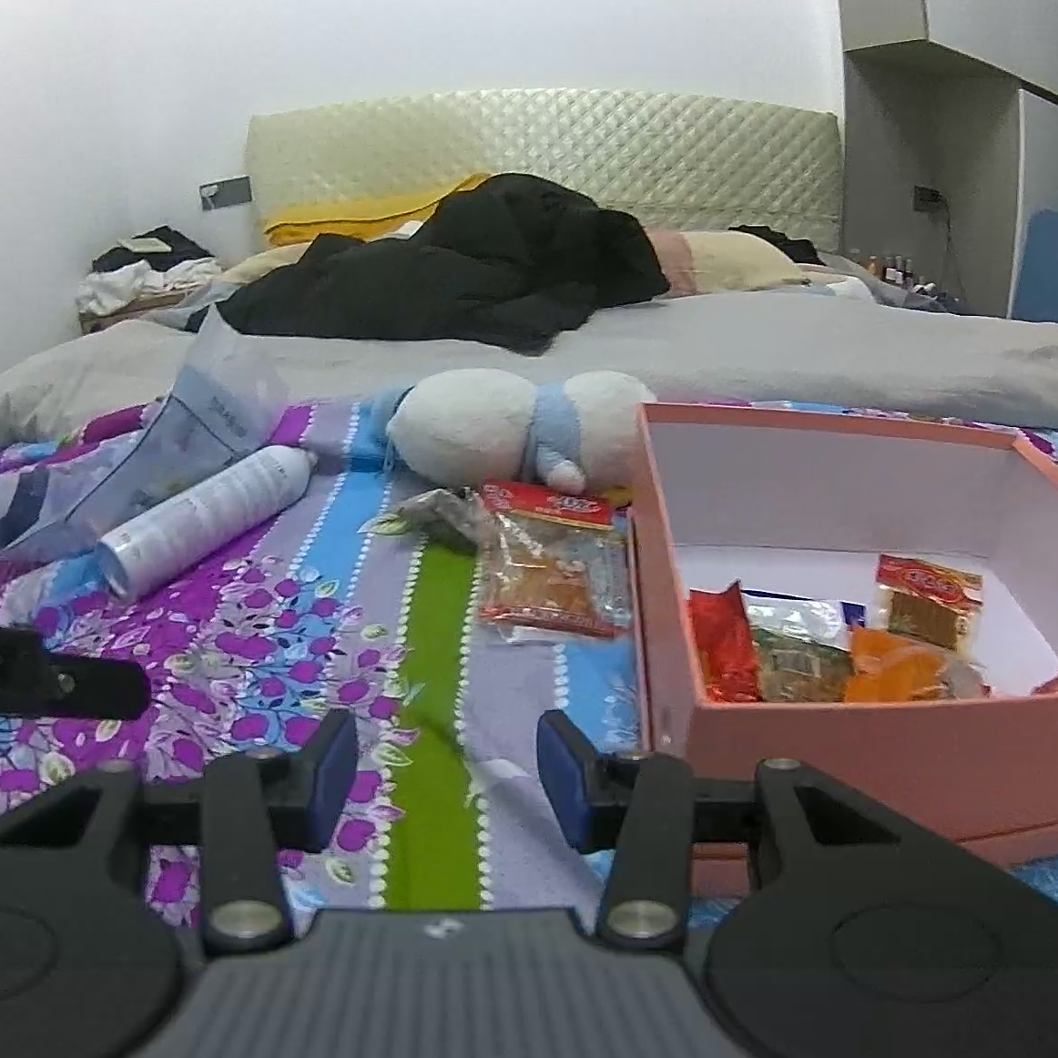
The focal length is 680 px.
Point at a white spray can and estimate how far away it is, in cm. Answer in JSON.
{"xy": [207, 519], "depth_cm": 53.0}
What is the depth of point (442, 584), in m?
0.48
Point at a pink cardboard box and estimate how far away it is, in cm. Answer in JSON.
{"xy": [917, 737], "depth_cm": 19.4}
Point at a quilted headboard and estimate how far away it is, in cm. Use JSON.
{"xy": [526, 149], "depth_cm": 167.8}
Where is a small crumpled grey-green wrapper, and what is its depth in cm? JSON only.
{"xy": [444, 514], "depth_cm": 51.4}
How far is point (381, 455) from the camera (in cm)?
63.8
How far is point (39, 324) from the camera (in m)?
1.51
